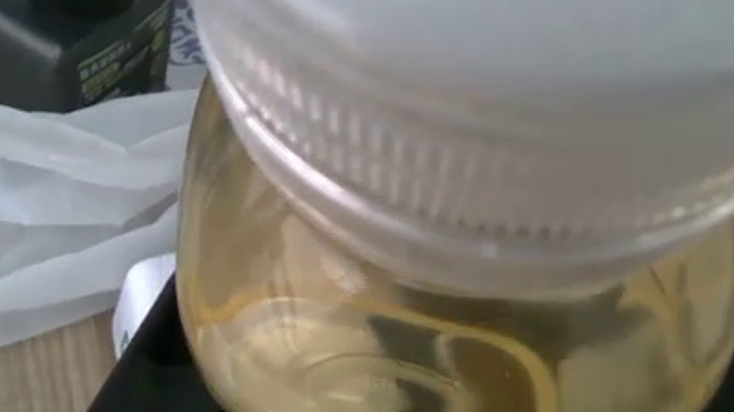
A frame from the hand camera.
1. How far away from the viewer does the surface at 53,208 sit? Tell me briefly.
Relative to the camera, the surface at 53,208 sits at a depth of 7.7 inches.
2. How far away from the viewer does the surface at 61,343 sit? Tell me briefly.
Relative to the camera, the surface at 61,343 sits at a depth of 8.4 inches.
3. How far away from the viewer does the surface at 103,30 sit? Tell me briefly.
Relative to the camera, the surface at 103,30 sits at a depth of 8.1 inches.
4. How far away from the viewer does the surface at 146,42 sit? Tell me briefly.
Relative to the camera, the surface at 146,42 sits at a depth of 8.9 inches.
